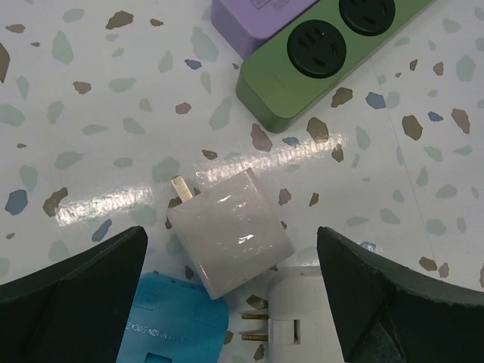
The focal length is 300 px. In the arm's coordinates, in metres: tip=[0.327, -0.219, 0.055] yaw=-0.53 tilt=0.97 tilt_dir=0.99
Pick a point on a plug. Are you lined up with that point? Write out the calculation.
Plug: pixel (229, 230)
Where the gripper would land if lowered vertically: (229, 231)
Offset right in the picture: about 0.000 m
Offset up in the picture: about 0.000 m
Picture right, in the arm's axes = (cos(yaw), sin(yaw)) = (cos(-0.53), sin(-0.53)) = (0.863, -0.506)
Picture up, in the arm's axes = (-sin(yaw), cos(yaw)) = (0.506, 0.863)
Move = offset right * picture right + offset up * picture up = 0.000 * (0.863, -0.506) + 0.000 * (0.506, 0.863) = (0.000, 0.000) m
Target = tip + move = (0.327, -0.219) + (0.000, 0.000) = (0.327, -0.219) m
Distance to move = sqrt(0.000^2 + 0.000^2) = 0.000 m
Lined up (within 0.02 m)? 0.000 < 0.02, so yes
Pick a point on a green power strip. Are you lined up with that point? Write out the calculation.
Green power strip: pixel (276, 92)
Where the gripper would land if lowered vertically: (229, 231)
Offset right in the picture: about 0.026 m
Offset up in the picture: about 0.080 m
Picture right, in the arm's axes = (cos(yaw), sin(yaw)) = (cos(-0.53), sin(-0.53)) = (0.863, -0.506)
Picture up, in the arm's axes = (-sin(yaw), cos(yaw)) = (0.506, 0.863)
Move = offset right * picture right + offset up * picture up = 0.026 * (0.863, -0.506) + 0.080 * (0.506, 0.863) = (0.063, 0.056) m
Target = tip + move = (0.327, -0.219) + (0.063, 0.056) = (0.390, -0.163) m
Distance to move = sqrt(0.063^2 + 0.056^2) = 0.084 m
Lined up (within 0.02 m)? 0.084 >= 0.02, so no
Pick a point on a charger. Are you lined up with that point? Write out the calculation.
Charger: pixel (303, 336)
Where the gripper would land if lowered vertically: (229, 231)
Offset right in the picture: about 0.045 m
Offset up in the picture: about -0.063 m
Picture right, in the arm's axes = (cos(yaw), sin(yaw)) = (cos(-0.53), sin(-0.53)) = (0.863, -0.506)
Picture up, in the arm's axes = (-sin(yaw), cos(yaw)) = (0.506, 0.863)
Move = offset right * picture right + offset up * picture up = 0.045 * (0.863, -0.506) + (-0.063) * (0.506, 0.863) = (0.007, -0.077) m
Target = tip + move = (0.327, -0.219) + (0.007, -0.077) = (0.334, -0.296) m
Distance to move = sqrt(0.007^2 + (-0.077)^2) = 0.077 m
Lined up (within 0.02 m)? 0.077 >= 0.02, so no
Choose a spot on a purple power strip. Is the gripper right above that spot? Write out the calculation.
Purple power strip: pixel (247, 23)
Where the gripper would land if lowered vertically: (229, 231)
Offset right in the picture: about 0.009 m
Offset up in the picture: about 0.121 m
Picture right, in the arm's axes = (cos(yaw), sin(yaw)) = (cos(-0.53), sin(-0.53)) = (0.863, -0.506)
Picture up, in the arm's axes = (-sin(yaw), cos(yaw)) = (0.506, 0.863)
Move = offset right * picture right + offset up * picture up = 0.009 * (0.863, -0.506) + 0.121 * (0.506, 0.863) = (0.069, 0.100) m
Target = tip + move = (0.327, -0.219) + (0.069, 0.100) = (0.396, -0.119) m
Distance to move = sqrt(0.069^2 + 0.100^2) = 0.121 m
Lined up (within 0.02 m)? 0.121 >= 0.02, so no
